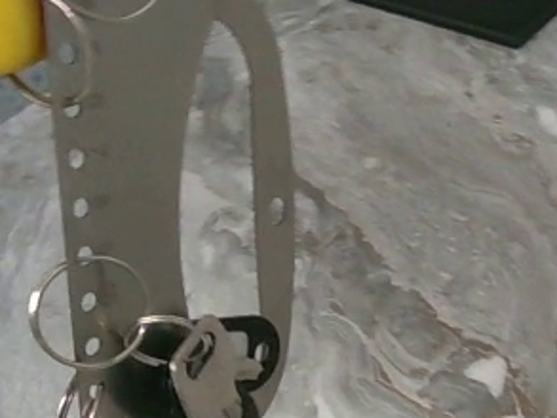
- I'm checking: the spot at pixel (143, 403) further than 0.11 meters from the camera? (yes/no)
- yes
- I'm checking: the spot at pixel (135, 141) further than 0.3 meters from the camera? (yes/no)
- no
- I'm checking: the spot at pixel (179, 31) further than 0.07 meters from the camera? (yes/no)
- yes
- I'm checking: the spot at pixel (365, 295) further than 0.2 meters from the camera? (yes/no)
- yes
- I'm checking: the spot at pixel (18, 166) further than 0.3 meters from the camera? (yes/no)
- yes
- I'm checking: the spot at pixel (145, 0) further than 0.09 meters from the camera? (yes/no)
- yes
